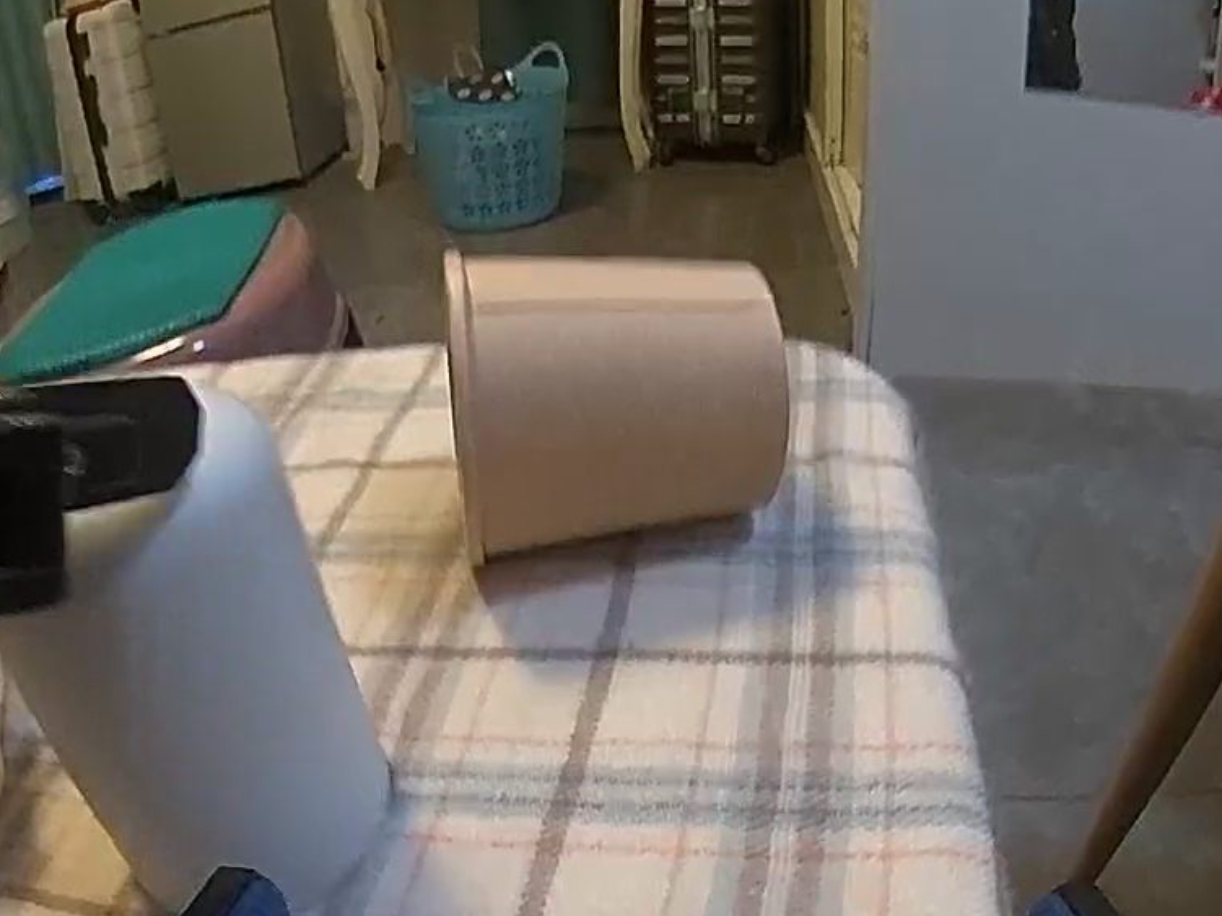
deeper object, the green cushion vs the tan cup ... The green cushion.
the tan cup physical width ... 0.088m.
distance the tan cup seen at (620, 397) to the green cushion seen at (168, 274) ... 0.580m.
